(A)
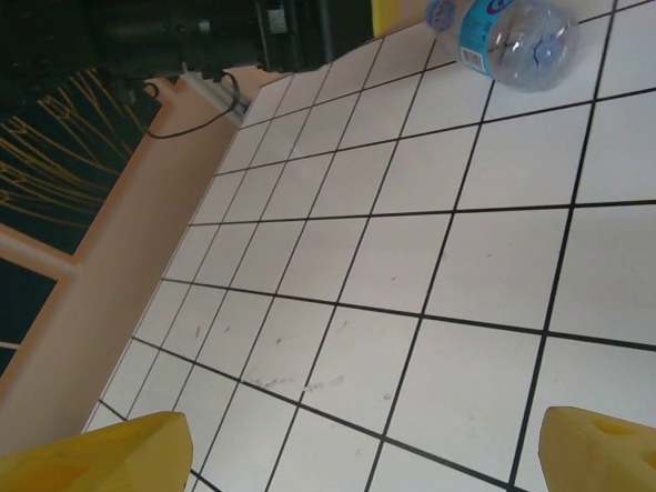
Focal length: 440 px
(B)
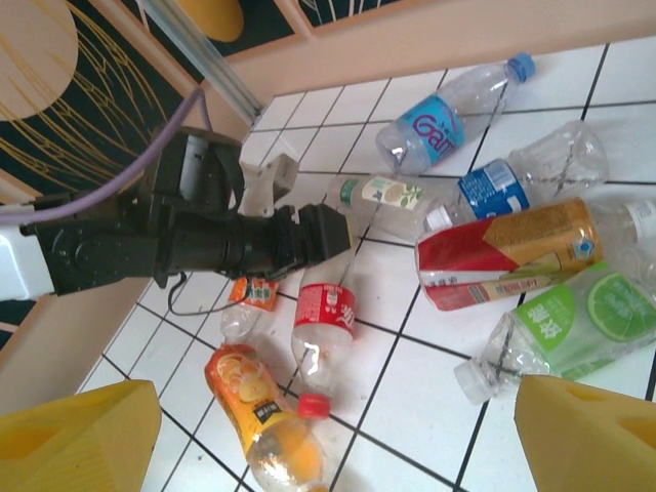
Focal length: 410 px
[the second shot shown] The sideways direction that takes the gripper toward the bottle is right.
